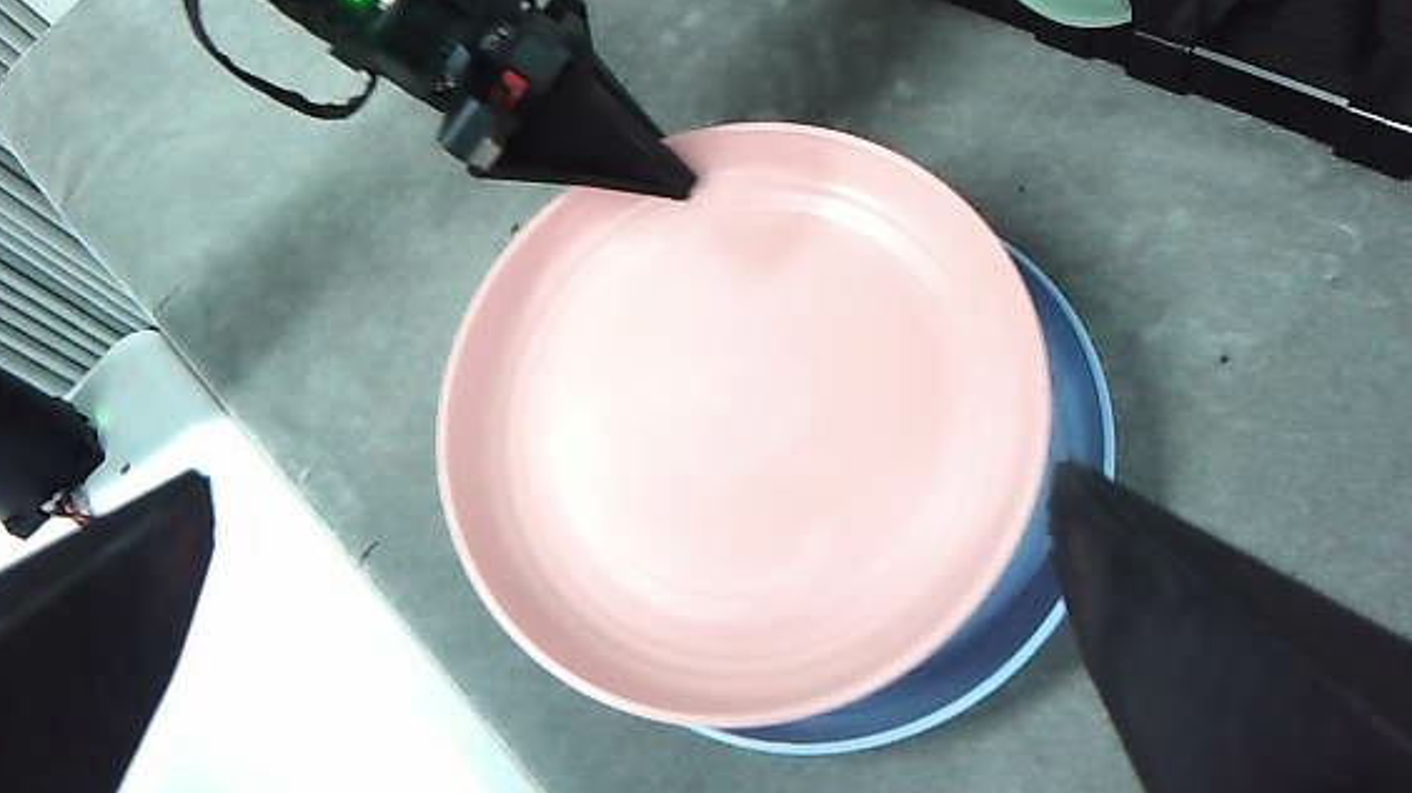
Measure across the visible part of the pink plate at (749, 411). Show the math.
Physical size ≈ 19.5 cm
Edge pixels: (676, 723), (872, 143)
Size in the image = √((872 − 676)² + (723 − 143)²) = 612 px
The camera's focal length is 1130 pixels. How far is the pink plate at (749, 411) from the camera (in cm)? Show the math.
Distance = focal length × physical size / size in the image = 1130 × 19.5 / 612 = 36.0 cm
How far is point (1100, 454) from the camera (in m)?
0.352
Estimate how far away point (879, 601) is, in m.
0.333
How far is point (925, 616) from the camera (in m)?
0.318
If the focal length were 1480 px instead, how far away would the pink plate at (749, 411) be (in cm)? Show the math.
Distance = focal length × physical size / size in the image = 1480 × 19.5 / 612 = 47.2 cm
